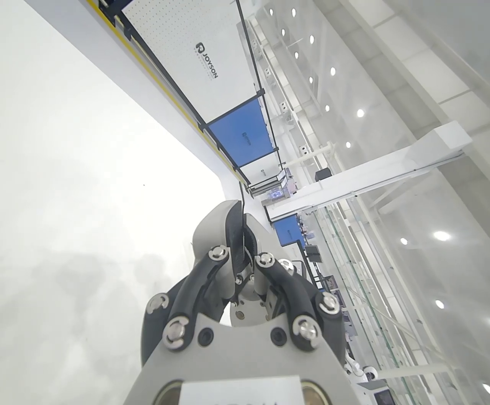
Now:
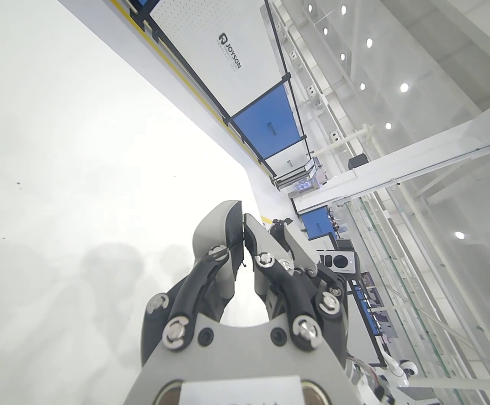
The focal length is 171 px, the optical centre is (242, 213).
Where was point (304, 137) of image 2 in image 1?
[276, 149]
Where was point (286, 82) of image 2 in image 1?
[260, 96]
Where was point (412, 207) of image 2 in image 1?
[367, 217]
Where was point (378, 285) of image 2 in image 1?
[341, 287]
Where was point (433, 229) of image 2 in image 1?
[386, 236]
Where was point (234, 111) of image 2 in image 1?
[210, 118]
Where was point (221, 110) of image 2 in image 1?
[197, 116]
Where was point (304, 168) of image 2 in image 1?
[276, 177]
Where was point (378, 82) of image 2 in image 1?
[340, 105]
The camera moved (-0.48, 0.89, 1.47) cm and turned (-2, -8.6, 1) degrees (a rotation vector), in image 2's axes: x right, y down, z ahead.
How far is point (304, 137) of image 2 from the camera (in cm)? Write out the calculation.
Match in image 1: (276, 149)
Lens distortion: small
Without the rotation = (276, 149) rotated by (2, 8.6, -1) degrees = (303, 138)
Disparity in x = 303 - 304 = -1 px, too small to triangulate
Depth: about 316.8 cm
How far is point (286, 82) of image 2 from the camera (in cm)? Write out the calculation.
Match in image 1: (260, 96)
Lens distortion: small
Without the rotation = (260, 96) rotated by (2, 8.6, -1) degrees = (285, 83)
Disparity in x = 285 - 286 = -1 px, too small to triangulate
Depth: about 218.8 cm
